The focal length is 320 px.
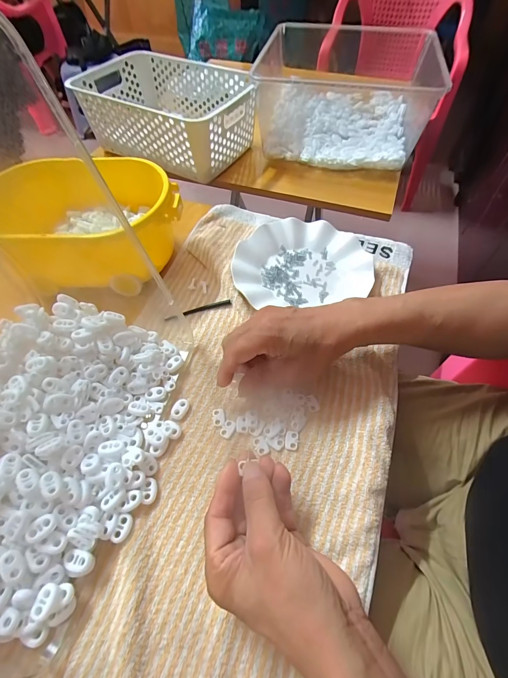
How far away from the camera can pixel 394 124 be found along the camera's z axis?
2.189 feet

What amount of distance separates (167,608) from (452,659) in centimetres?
23.1

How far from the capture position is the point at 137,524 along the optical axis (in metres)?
0.28

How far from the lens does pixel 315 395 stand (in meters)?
0.35

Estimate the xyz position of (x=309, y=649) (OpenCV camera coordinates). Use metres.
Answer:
(0.031, 0.173, 0.180)

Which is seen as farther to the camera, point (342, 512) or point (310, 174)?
point (310, 174)

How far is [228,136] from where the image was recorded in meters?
0.56

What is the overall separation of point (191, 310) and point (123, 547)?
0.26 m

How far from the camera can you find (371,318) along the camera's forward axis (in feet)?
1.00

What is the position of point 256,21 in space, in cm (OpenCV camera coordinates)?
(0.7, -108.9, 110.9)

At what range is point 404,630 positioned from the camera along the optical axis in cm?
27.5

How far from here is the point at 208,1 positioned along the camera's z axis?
3.713 ft

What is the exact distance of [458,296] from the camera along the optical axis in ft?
1.04

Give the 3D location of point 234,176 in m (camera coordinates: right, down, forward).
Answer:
(-0.037, -0.314, 0.625)

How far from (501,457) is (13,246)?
0.55 meters

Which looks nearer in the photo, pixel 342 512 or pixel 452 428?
pixel 342 512

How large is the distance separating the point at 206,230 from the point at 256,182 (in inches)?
7.13

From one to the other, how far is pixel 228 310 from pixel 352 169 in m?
0.40

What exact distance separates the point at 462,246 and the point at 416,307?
43.14 inches

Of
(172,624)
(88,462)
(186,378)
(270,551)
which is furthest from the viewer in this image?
(186,378)

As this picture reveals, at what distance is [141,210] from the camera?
0.47 metres

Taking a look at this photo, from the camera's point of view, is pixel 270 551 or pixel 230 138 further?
pixel 230 138

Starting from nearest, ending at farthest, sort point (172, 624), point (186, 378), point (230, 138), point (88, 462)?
point (172, 624) < point (88, 462) < point (186, 378) < point (230, 138)
